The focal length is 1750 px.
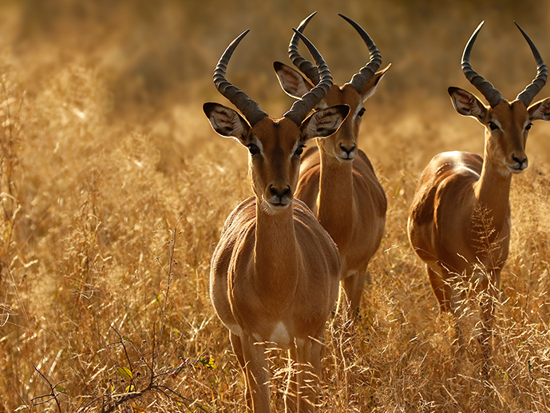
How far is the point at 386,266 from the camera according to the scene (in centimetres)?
1513

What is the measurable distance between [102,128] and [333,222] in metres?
3.67

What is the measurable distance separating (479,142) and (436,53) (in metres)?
10.8

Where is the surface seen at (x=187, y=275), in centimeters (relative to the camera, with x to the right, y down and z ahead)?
(-66, 52, 1314)

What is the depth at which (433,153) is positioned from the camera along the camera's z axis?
95.7ft

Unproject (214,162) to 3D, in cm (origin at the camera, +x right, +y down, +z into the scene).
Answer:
(-59, -43, 1721)

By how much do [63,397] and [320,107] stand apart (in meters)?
3.80

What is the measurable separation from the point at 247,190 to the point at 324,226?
8.46 feet

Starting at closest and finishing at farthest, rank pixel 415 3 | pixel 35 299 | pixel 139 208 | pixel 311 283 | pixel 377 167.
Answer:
1. pixel 311 283
2. pixel 35 299
3. pixel 139 208
4. pixel 377 167
5. pixel 415 3

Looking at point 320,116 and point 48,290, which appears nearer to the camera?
point 320,116

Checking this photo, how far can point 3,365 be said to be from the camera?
1167 centimetres

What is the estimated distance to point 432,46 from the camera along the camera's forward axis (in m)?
42.5

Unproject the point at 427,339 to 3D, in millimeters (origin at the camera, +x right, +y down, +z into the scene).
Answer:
(1004, 874, 11486)

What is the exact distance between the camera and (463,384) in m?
11.2

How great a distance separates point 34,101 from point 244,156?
9.84ft

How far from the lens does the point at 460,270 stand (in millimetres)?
14539

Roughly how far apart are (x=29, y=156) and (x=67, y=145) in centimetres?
38

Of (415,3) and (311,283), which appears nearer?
(311,283)

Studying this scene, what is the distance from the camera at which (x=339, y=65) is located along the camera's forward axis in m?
38.4

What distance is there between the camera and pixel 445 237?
14717 millimetres

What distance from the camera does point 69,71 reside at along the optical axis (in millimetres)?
16442

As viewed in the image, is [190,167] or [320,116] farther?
[190,167]

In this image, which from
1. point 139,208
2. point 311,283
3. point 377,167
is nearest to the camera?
point 311,283
